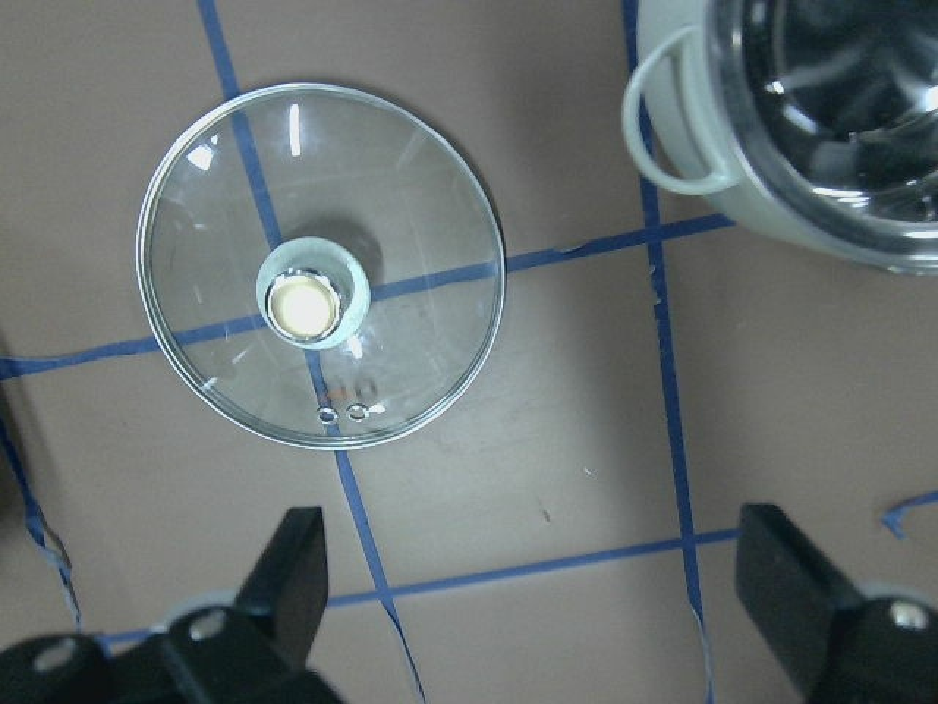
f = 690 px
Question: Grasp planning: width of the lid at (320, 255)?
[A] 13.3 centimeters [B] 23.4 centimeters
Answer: B

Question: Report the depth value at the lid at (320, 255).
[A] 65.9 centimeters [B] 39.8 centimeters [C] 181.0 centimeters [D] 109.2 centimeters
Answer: B

